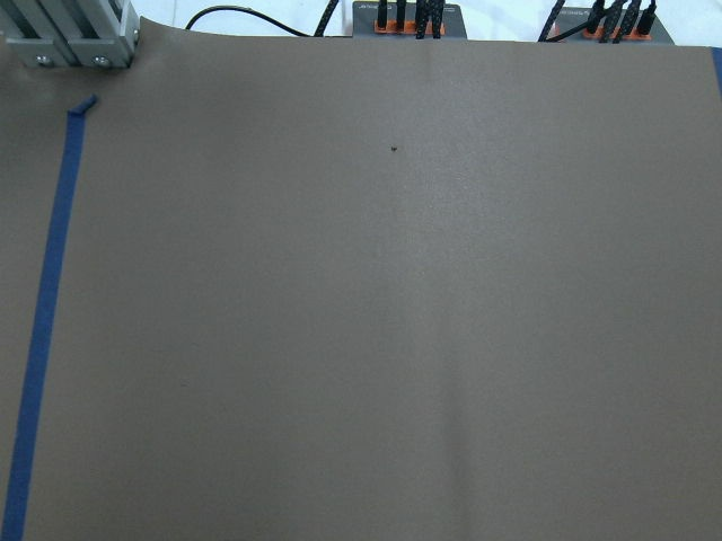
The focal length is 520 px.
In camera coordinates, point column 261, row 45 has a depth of 33 cm.
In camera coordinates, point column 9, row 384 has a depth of 26 cm.
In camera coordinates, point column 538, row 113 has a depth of 33 cm.
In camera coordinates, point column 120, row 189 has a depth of 30 cm.
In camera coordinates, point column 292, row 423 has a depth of 26 cm.
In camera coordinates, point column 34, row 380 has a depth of 26 cm.
